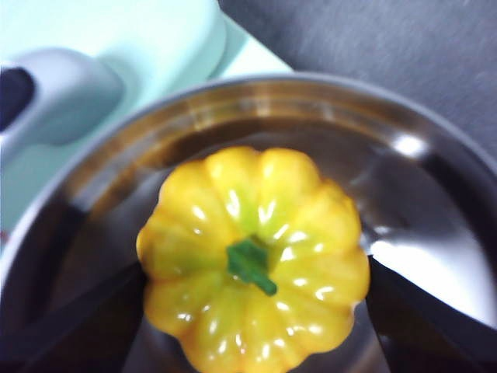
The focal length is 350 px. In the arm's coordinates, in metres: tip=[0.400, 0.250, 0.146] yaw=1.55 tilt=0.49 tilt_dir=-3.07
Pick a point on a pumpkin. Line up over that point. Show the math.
Pumpkin: at (253, 259)
Going straight down, the gripper lands at: (257, 269)
Gap right in the image: about 0.000 m
Gap up in the image: about 0.005 m
Image right, in the arm's axes = (cos(yaw), sin(yaw)) = (cos(1.55), sin(1.55)) = (0.021, 1.000)
Image up, in the arm's axes = (-sin(yaw), cos(yaw)) = (-1.000, 0.021)
Move = gap right * image right + gap up * image up = 0.000 * (0.021, 1.000) + 0.005 * (-1.000, 0.021) = (-0.005, 0.000) m
New position = tip + move = (0.400, 0.250) + (-0.005, 0.000) = (0.395, 0.250) m
Length of the move = sqrt((-0.005)^2 + 0.000^2) = 0.005 m
Lined up already (within 0.02 m)? 0.005 < 0.02, so yes
